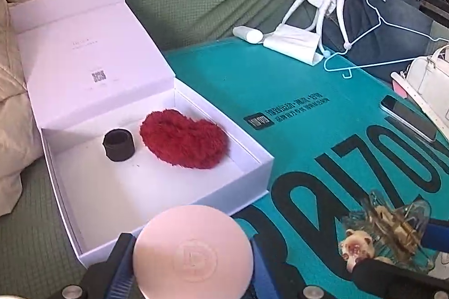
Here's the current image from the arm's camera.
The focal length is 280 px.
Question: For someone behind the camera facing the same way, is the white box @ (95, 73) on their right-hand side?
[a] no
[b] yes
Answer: a

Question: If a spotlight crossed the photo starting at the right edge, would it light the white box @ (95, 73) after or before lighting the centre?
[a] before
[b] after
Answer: b

